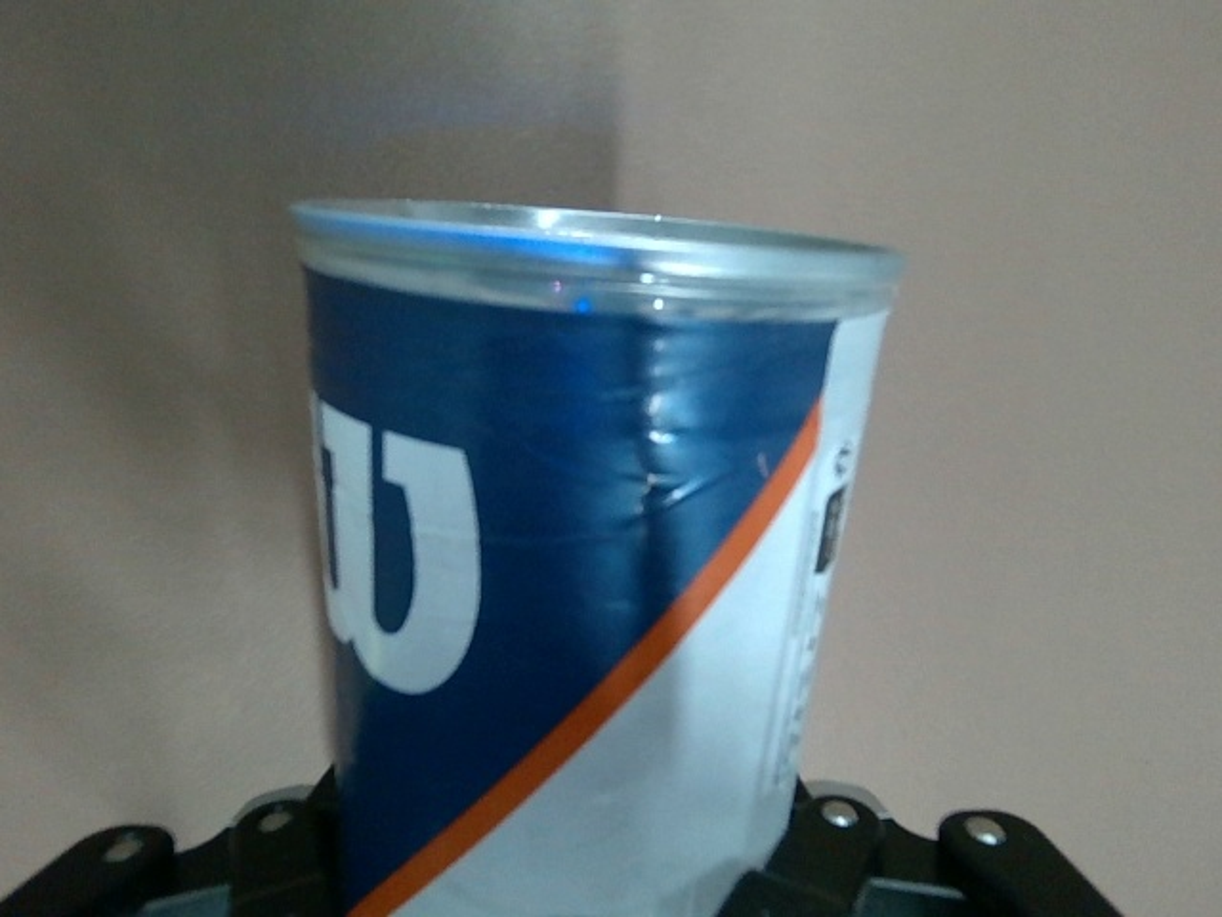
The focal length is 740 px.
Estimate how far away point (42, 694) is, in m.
0.185
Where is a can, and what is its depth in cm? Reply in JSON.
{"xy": [573, 554], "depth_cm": 8.4}
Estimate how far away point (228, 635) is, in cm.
19.2
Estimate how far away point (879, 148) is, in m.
0.190
